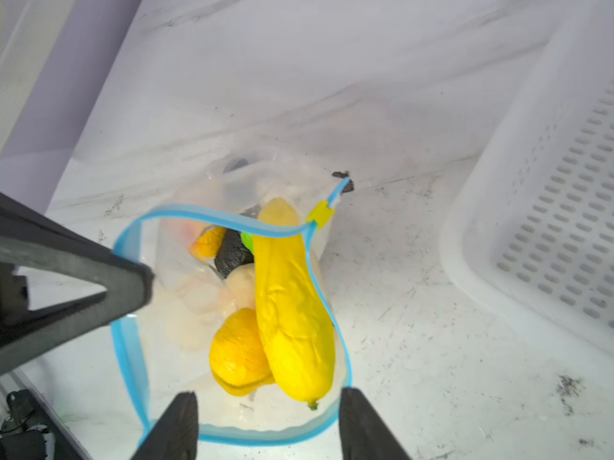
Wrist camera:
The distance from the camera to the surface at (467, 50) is 0.368 m.
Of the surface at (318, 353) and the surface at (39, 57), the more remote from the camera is the surface at (39, 57).
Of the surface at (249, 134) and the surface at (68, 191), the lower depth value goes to the surface at (249, 134).
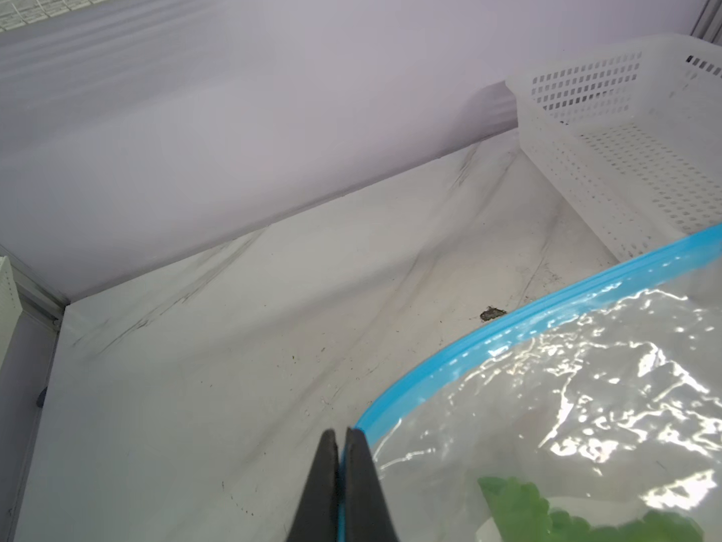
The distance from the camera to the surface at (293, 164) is 0.507 m.
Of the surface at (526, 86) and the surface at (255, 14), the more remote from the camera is the surface at (526, 86).
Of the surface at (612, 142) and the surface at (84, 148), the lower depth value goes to the surface at (84, 148).
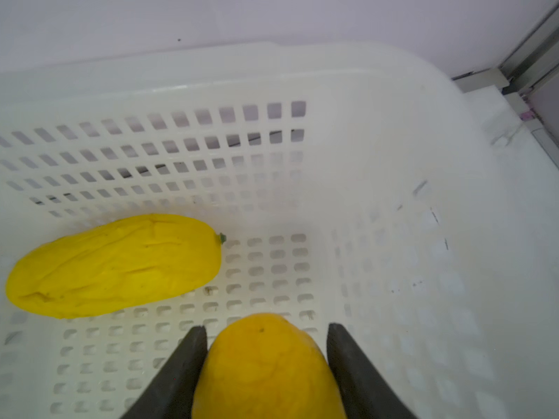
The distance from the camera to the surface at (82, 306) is 0.121 m.
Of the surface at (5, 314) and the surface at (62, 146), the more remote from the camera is the surface at (5, 314).
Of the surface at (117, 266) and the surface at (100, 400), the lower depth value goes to the surface at (117, 266).
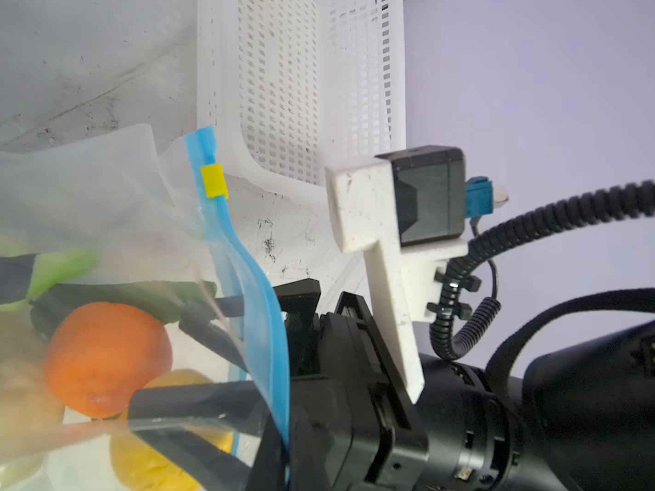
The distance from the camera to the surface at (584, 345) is 0.132 m.
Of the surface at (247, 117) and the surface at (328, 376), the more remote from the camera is the surface at (247, 117).
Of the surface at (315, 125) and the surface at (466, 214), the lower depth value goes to the surface at (466, 214).
